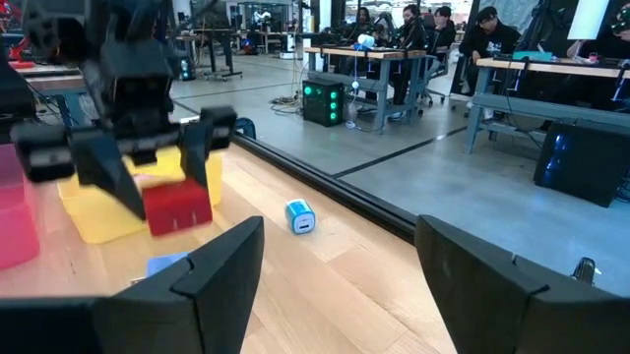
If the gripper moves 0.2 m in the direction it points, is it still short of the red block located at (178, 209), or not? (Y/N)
N
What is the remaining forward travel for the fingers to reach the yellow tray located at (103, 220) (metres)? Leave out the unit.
0.233
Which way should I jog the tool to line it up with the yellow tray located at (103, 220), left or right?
left
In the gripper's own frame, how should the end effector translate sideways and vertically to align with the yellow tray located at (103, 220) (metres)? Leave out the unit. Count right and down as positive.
-0.257, 0.124
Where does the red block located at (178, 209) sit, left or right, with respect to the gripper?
left
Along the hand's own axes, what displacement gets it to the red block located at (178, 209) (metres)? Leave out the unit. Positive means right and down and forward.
-0.114, 0.055, 0.123
